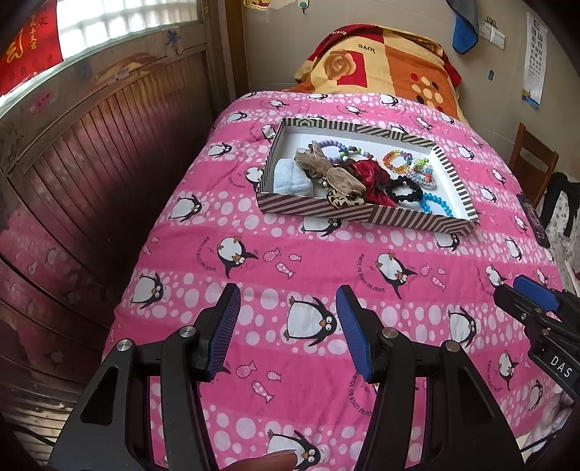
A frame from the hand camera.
distance from camera to the orange patterned blanket seen at (381, 61)?
48.1cm

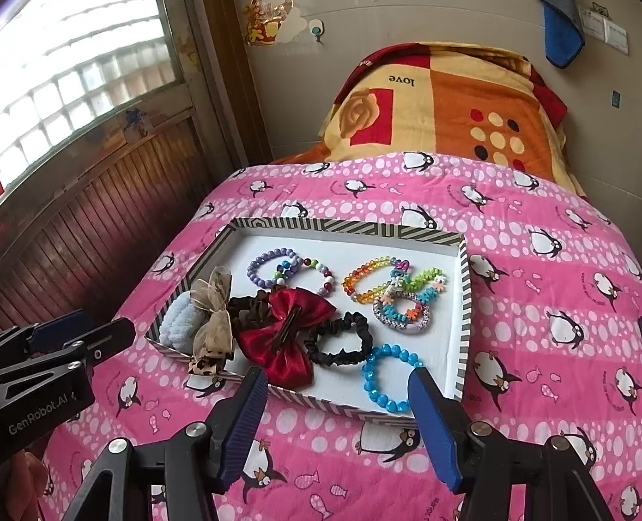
distance from camera to the striped tray seen at (349, 230)?
36.6cm

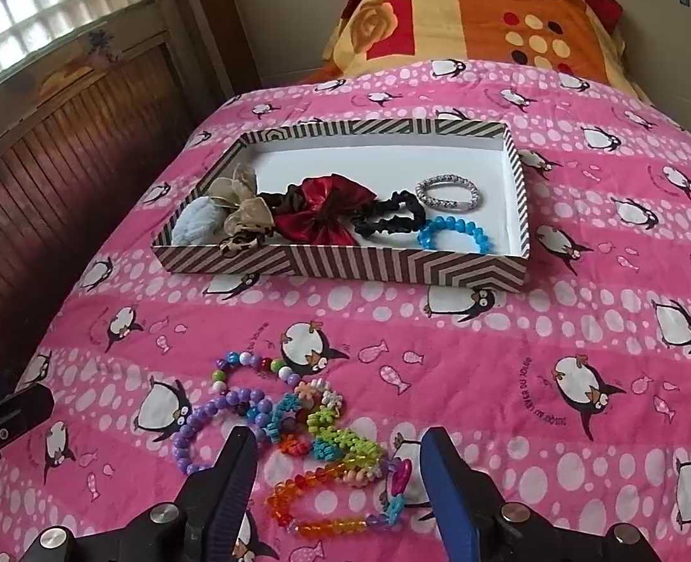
distance from camera to the pink blanket seen at (552, 459)?
18.6cm

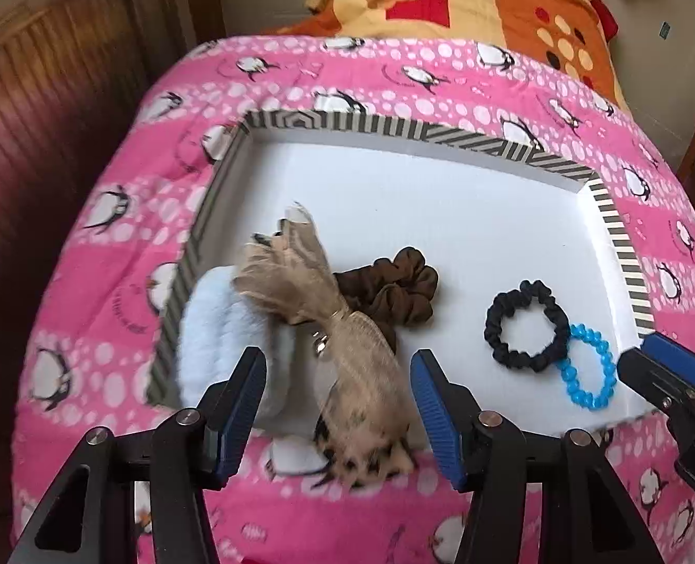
distance from camera to the tan ribbon seen at (341, 315)?
14.5cm

